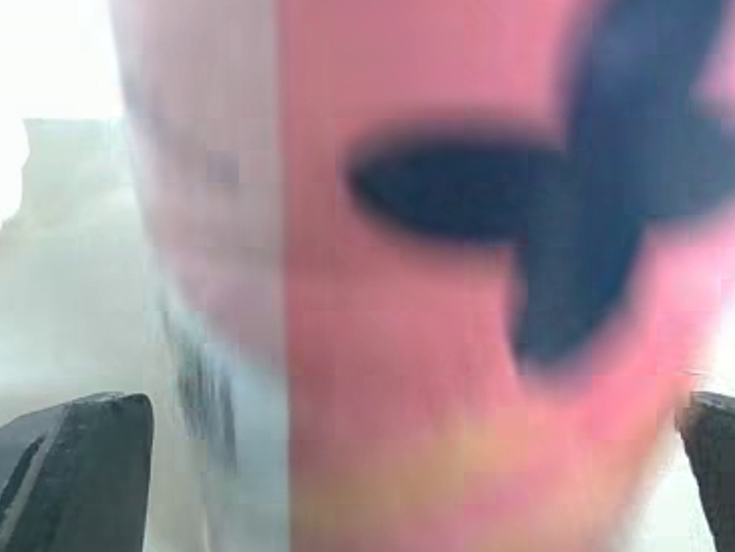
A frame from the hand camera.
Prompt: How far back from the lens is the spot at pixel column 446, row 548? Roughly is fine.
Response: 7 centimetres

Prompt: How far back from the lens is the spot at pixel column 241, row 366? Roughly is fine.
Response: 6 centimetres

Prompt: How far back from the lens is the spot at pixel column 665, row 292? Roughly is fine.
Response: 6 centimetres

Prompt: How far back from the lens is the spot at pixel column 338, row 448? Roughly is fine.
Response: 6 centimetres

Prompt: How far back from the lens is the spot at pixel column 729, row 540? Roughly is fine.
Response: 9 centimetres

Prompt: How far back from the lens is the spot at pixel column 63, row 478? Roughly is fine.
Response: 7 centimetres

